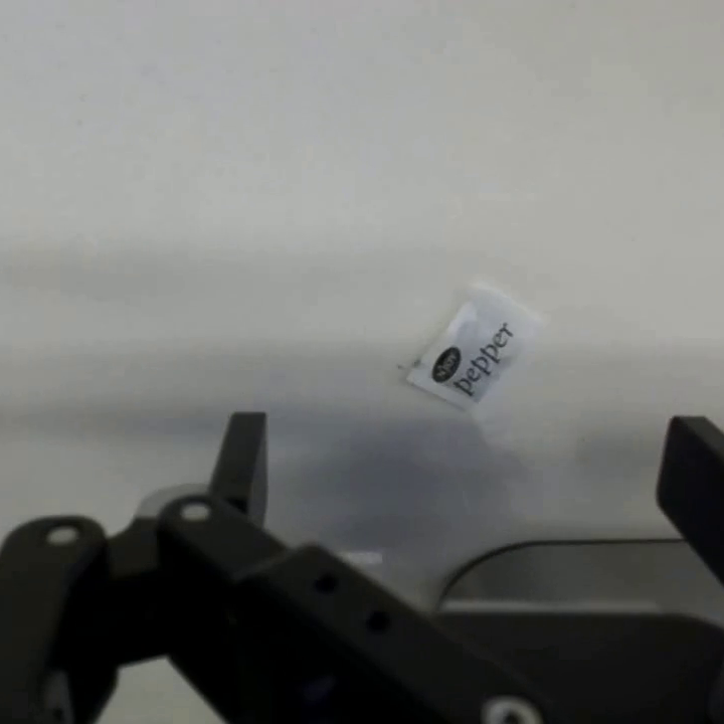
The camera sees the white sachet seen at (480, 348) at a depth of 22.5 cm.
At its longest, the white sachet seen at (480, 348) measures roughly 3.9 cm.
